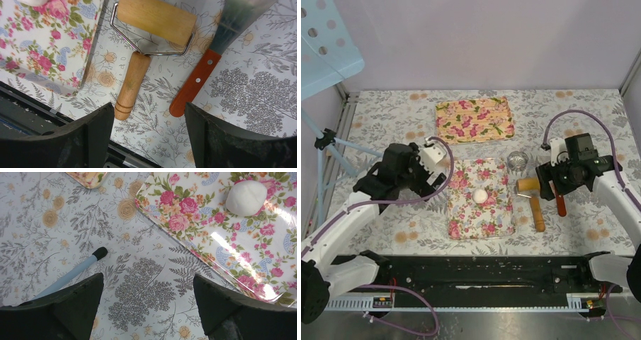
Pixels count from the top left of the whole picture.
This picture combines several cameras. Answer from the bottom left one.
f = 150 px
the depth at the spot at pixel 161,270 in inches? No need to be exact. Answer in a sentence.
The spot at pixel 161,270 has a depth from the camera of 11 inches.
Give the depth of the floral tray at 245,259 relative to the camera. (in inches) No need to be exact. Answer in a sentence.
The floral tray at 245,259 has a depth from the camera of 9 inches.
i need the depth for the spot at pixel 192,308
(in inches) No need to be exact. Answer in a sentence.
The spot at pixel 192,308 is at a depth of 10 inches.
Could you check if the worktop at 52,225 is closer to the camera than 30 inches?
yes
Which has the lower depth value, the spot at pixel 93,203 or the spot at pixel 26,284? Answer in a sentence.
In this photo, of the spot at pixel 93,203 and the spot at pixel 26,284, the one closer to the camera is the spot at pixel 93,203.
